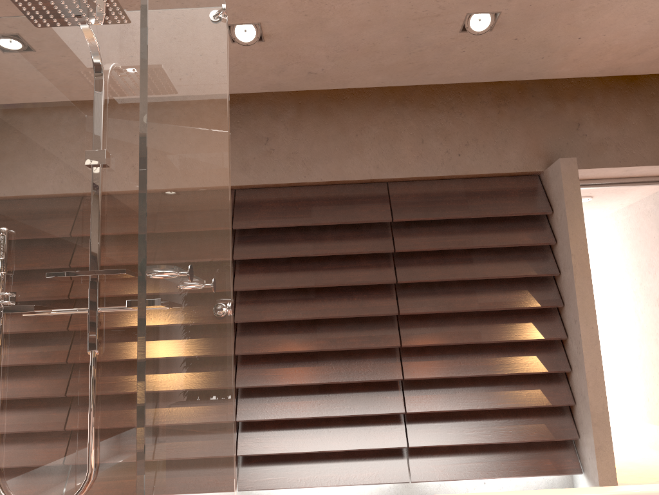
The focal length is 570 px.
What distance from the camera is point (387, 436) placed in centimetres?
330

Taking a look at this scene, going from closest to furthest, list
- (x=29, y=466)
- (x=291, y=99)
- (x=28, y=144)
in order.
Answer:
1. (x=29, y=466)
2. (x=28, y=144)
3. (x=291, y=99)

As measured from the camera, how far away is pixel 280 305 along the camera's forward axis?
344 centimetres

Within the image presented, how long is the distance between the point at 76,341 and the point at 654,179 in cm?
371

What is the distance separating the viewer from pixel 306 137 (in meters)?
3.66

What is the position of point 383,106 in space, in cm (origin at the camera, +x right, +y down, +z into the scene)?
(35, -91, 369)

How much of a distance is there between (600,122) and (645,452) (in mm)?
2106

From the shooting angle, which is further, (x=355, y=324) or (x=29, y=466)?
(x=355, y=324)

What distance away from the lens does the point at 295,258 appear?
3.55m

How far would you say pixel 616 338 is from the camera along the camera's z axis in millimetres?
3715

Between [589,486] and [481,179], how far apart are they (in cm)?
189

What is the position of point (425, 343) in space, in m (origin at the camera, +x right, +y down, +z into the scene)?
(0.56, 0.57, 3.36)

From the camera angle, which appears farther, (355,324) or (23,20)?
(355,324)

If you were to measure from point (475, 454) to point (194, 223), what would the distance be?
2579 millimetres

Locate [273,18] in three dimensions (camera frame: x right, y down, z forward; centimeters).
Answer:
(-26, -107, 268)

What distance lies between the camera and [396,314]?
3.40 m

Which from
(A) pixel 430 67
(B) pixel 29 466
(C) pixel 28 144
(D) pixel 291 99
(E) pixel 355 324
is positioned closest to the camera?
(B) pixel 29 466

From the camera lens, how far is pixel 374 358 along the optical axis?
11.2ft

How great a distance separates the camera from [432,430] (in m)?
3.31

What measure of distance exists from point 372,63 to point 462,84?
0.84 metres

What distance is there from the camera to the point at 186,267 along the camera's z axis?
4.25ft

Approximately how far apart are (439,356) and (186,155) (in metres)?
2.44

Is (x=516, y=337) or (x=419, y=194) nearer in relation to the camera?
(x=516, y=337)
